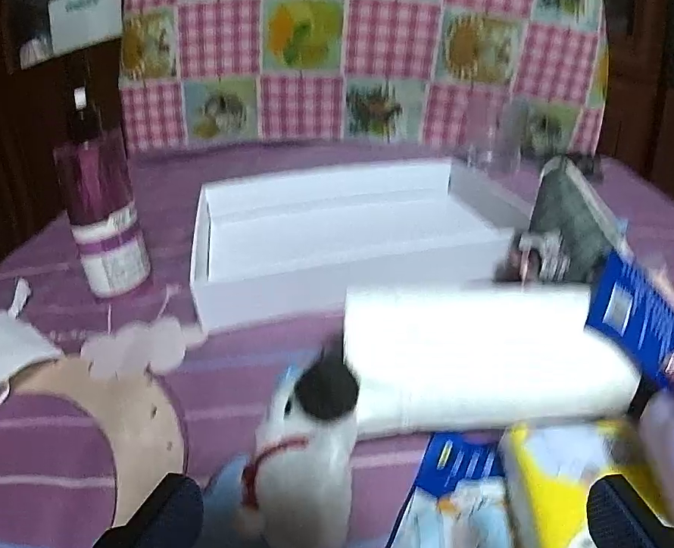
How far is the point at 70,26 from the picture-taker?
0.646 meters

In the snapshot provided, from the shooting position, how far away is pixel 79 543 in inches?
6.58

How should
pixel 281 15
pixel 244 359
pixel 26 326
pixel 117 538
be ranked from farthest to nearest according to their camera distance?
1. pixel 281 15
2. pixel 26 326
3. pixel 244 359
4. pixel 117 538

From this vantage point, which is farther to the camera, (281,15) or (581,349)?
(281,15)

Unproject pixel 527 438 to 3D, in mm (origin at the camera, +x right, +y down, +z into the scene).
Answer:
(81, 69, 177)

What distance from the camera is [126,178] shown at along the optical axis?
0.330m

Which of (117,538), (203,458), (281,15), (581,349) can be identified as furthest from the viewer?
(281,15)

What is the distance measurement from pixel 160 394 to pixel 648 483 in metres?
0.260

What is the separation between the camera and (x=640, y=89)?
2.040 feet

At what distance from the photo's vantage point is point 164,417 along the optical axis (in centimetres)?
23.7

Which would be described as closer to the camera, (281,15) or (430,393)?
(430,393)

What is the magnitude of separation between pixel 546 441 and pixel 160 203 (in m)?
0.509

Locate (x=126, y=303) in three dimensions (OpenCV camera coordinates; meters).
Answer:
(-0.169, 0.018, 0.345)

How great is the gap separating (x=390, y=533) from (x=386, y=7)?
2.043ft

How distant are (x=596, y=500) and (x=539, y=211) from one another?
0.744 ft

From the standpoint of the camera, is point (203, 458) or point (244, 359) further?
point (244, 359)

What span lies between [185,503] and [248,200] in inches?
15.50

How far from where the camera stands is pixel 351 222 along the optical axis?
1.452 feet

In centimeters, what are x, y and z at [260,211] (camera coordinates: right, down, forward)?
(-7.8, -6.5, 47.1)

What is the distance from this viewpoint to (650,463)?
0.523ft

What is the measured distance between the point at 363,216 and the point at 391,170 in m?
0.070

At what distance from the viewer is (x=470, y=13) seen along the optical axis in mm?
556

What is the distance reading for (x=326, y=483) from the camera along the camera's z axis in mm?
149
